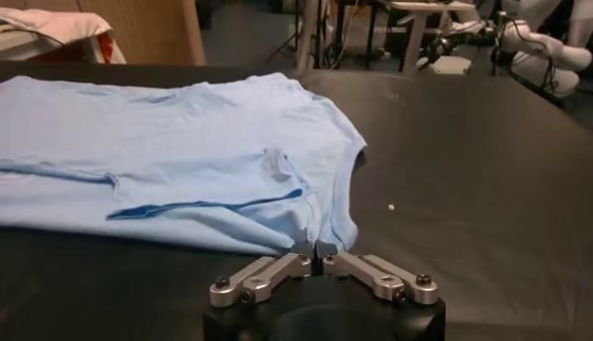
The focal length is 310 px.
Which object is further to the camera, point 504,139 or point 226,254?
point 504,139

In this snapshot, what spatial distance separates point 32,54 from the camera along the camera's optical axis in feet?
2.83

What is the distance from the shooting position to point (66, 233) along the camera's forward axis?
0.837 ft

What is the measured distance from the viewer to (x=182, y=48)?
1.90m

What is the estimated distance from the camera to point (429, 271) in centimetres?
22.8

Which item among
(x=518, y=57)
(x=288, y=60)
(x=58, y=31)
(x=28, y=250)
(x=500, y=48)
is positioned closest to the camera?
(x=28, y=250)

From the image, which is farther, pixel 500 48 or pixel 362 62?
pixel 362 62

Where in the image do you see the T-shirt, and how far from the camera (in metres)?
(186, 157), 0.332 metres

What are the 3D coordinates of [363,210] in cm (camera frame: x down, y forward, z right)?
(3.2, 28.1, 6.0)

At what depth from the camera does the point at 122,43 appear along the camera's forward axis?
1.72 m

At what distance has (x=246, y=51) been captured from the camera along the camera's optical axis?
3.57m

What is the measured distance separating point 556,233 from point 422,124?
205 mm

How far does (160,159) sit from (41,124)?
211 millimetres

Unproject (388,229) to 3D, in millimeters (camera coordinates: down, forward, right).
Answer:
(46, 263, 78)

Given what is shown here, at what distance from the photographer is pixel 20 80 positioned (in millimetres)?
501

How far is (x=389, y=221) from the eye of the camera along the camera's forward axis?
0.884 ft

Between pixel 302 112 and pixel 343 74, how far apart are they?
190 mm

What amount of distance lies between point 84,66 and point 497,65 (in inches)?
74.57
